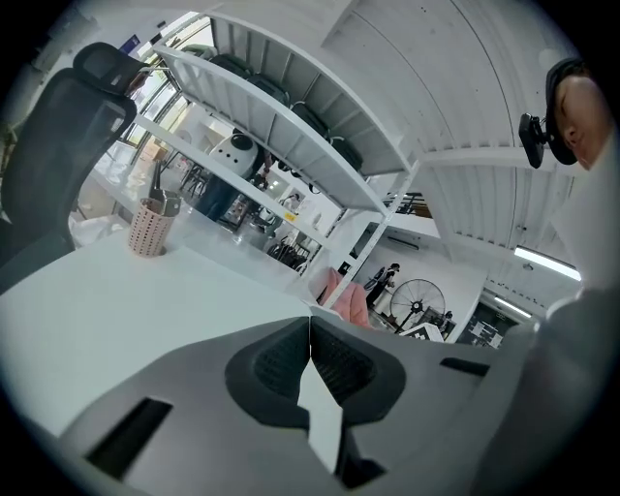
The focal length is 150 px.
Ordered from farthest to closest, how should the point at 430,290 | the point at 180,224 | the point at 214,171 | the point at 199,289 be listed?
the point at 430,290 → the point at 180,224 → the point at 214,171 → the point at 199,289

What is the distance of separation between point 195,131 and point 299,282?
694.8 cm

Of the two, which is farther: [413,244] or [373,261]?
[373,261]

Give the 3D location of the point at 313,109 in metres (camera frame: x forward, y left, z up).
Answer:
(0.739, -0.012, 0.875)

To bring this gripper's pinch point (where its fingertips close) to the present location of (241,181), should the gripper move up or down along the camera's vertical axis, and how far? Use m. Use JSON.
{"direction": "up", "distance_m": 0.369}

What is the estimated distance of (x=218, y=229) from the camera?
1.188 metres

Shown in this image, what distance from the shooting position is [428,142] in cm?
146.9

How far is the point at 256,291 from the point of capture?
42.8 cm

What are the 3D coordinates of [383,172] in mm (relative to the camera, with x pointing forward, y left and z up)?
(1266, -700, 718)

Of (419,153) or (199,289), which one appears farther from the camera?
(419,153)

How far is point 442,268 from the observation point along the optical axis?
11.087ft

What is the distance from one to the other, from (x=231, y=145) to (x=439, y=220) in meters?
3.519

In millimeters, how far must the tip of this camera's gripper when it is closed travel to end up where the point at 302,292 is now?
1151

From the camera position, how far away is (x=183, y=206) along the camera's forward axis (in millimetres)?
1020

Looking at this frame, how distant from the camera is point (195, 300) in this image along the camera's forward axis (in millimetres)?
239

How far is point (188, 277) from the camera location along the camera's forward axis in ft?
0.905

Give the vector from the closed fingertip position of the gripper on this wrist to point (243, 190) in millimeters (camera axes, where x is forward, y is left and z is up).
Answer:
(548, 341, 328)

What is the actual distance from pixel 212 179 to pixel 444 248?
5.496m

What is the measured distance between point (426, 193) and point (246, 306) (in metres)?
2.939

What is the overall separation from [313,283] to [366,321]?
791 mm

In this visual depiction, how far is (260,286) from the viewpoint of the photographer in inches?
18.53

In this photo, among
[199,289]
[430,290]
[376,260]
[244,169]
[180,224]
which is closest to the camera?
[199,289]

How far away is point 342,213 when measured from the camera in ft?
5.139

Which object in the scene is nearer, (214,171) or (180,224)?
(214,171)

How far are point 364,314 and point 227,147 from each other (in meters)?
2.148

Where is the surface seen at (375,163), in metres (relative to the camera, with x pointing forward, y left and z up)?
(1.212, -0.601, 0.784)

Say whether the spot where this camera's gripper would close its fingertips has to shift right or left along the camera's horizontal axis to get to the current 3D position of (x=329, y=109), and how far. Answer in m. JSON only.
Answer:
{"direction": "right", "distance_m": 0.135}
